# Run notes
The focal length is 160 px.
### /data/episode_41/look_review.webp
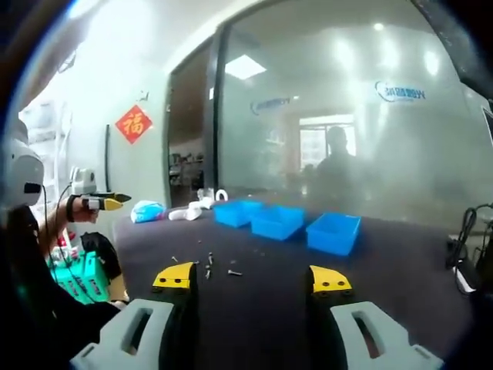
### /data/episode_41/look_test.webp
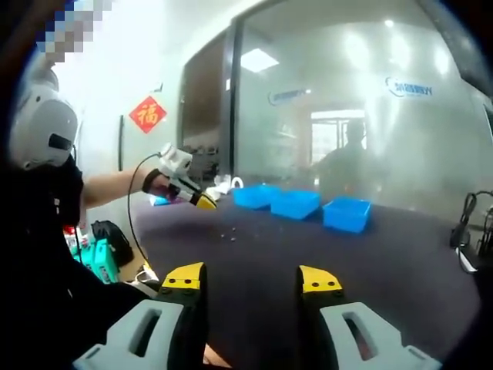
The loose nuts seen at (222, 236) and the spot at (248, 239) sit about 0.06 m from each other.
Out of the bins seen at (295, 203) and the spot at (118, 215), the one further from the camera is the spot at (118, 215).
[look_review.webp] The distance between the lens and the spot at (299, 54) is 0.59 m.
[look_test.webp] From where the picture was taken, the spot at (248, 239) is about 0.34 m away.
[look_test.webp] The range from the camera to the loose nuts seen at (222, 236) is 0.35 m.
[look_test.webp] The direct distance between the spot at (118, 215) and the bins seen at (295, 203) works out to 1.82 m.
